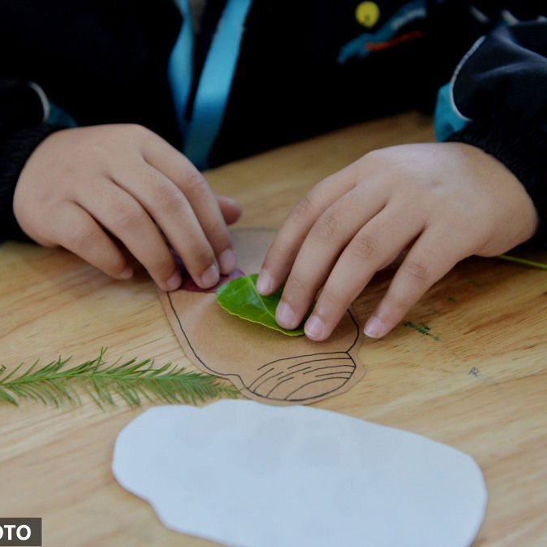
Relative to the camera, the green leaf at (251, 303) sits at a depth of 33.7 cm.
In this image, the depth of the brown paper shape is roughly 32.6 cm.
From the viewpoint of this photo, the spot at pixel (335, 336) is 32.8 cm away.
The spot at pixel (455, 193) and the brown paper shape at (261, 344) are 10.5 cm apart.
The spot at pixel (335, 336) and the green leaf at (251, 303) sit about 3.9 cm from each other.
The distance from the camera to the spot at pixel (36, 411) is 29.6 cm.
The straight-line distance between the spot at pixel (36, 411) and the spot at pixel (409, 384) is 14.2 cm.
The spot at pixel (455, 193) lies at roughly 33.7 cm from the camera.
